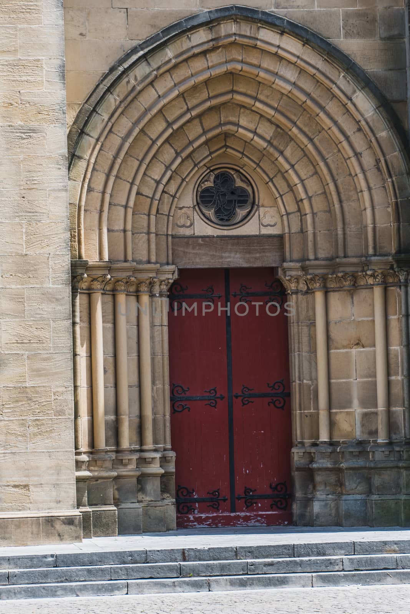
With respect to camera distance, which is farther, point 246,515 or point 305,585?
point 246,515

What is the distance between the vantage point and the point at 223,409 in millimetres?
25109

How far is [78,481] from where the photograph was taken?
75.1ft

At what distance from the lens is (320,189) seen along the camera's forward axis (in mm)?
24797

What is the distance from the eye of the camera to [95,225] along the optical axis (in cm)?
2359

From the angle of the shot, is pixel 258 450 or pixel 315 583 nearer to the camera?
pixel 315 583

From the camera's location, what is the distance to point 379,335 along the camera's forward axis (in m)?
24.1

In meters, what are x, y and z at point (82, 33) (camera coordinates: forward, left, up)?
(23.53, 1.24, 2.78)

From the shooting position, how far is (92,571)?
18797 millimetres

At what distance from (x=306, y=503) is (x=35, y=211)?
193 inches

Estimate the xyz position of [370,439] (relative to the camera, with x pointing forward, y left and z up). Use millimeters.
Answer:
(24172, -1730, -1380)

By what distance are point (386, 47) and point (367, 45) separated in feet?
0.67

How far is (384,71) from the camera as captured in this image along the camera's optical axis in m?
24.1

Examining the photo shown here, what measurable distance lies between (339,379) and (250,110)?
3.04 meters

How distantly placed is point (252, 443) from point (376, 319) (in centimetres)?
208

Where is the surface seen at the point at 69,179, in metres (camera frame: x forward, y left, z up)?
(23.25, 1.36, 1.28)

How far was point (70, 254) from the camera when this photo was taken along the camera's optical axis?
2267cm

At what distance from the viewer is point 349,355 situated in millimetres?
24516

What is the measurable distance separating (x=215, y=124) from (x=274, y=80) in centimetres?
91

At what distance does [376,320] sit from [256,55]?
304 centimetres

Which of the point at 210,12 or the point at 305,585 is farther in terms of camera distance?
the point at 210,12
